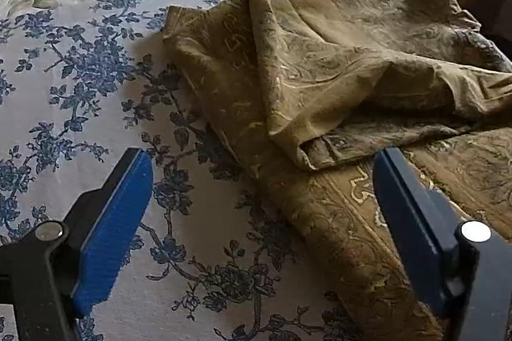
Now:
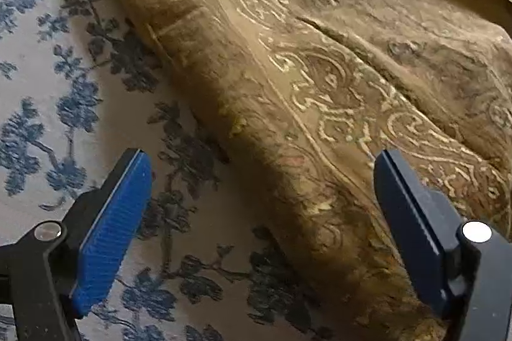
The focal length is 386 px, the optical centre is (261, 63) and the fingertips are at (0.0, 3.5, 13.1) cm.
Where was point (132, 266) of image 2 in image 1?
[230, 324]
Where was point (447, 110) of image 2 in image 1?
[475, 200]
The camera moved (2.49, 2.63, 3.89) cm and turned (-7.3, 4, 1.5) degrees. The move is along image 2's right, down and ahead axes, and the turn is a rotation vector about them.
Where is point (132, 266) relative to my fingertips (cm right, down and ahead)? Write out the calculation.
Same point in image 1: (230, 324)
Lens distortion: too large to triangulate
Estimated depth ≈ 12.0 cm
Right of the camera ≈ -4.7 cm
Down from the camera ≈ 7.4 cm
Offset = (right, down, depth) − fingertips = (-4.7, 7.4, 12.0) − (0.0, 3.5, 13.1) = (-4.7, 3.9, -1.1) cm
Between the fingers? no
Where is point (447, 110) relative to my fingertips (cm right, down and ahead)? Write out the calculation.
Same point in image 1: (475, 200)
Lens distortion: too large to triangulate
Estimated depth ≈ 15.9 cm
Right of the camera ≈ 8.4 cm
Down from the camera ≈ 2.1 cm
Offset = (right, down, depth) − fingertips = (8.4, 2.1, 15.9) − (0.0, 3.5, 13.1) = (8.4, -1.4, 2.8) cm
Between the fingers? no
